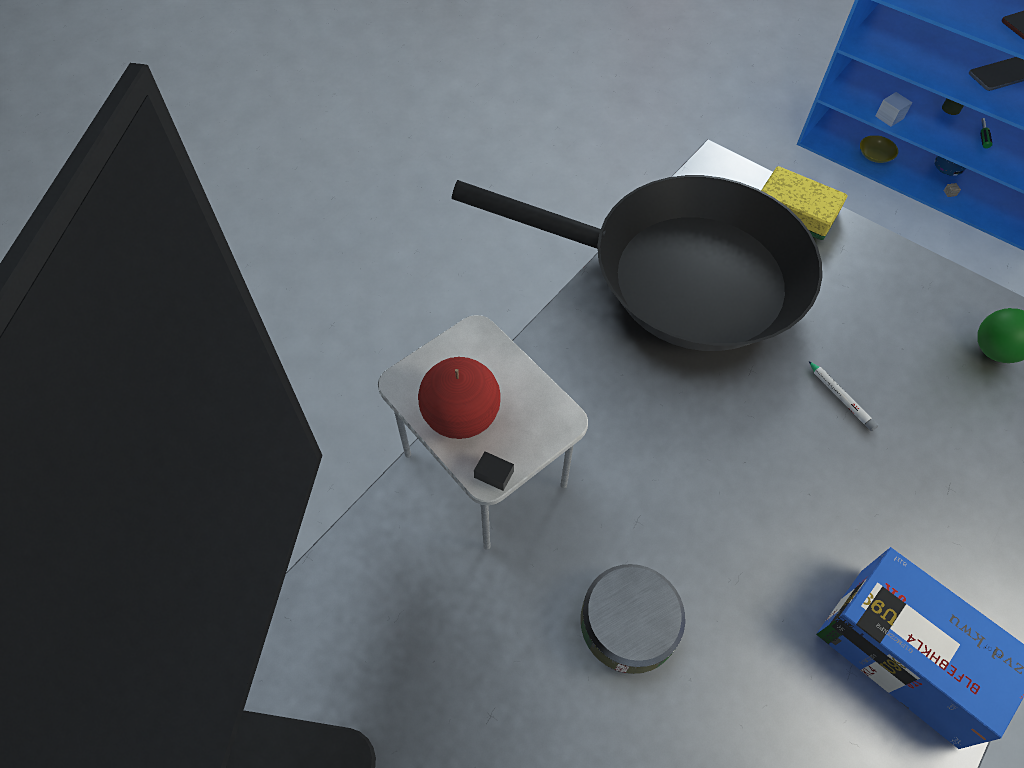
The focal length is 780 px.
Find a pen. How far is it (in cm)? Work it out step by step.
Location: (844, 397)
Edges: (809, 361), (875, 428)
Apparent span = sqrt((875 - 809)^2 + (428 - 361)^2) = 94 px
Physical span ≈ 9.2 cm
Depth = focal length * physical span / apparent span = 780 * 9.2 / 94 = 76.3 cm
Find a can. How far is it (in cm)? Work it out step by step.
Location: (632, 618)
Edges: (594, 580), (669, 656)
Apparent span = sqrt((669 - 594)^2 + (656 - 580)^2) = 107 px
Physical span ≈ 8.4 cm
Depth = focal length * physical span / apparent span = 780 * 8.4 / 107 = 61.2 cm
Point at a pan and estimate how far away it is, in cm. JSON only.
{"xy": [692, 257], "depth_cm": 88.7}
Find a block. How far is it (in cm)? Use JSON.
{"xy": [493, 470], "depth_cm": 59.1}
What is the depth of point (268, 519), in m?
0.533
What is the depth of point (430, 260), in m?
1.790
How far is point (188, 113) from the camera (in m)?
2.051
